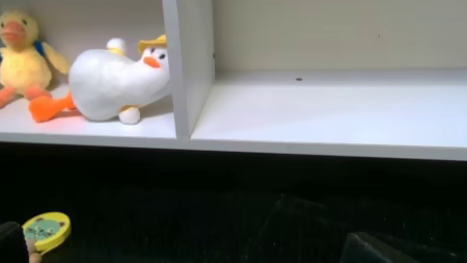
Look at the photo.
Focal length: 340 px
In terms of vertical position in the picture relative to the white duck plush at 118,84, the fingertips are further down.
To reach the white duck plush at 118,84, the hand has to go left.
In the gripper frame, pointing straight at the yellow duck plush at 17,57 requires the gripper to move down.
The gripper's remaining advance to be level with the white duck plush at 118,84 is 237 millimetres.
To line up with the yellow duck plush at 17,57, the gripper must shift left.
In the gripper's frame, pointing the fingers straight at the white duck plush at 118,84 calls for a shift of 72 millimetres to the left and 46 millimetres down.
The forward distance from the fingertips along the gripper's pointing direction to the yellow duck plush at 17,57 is 348 millimetres.
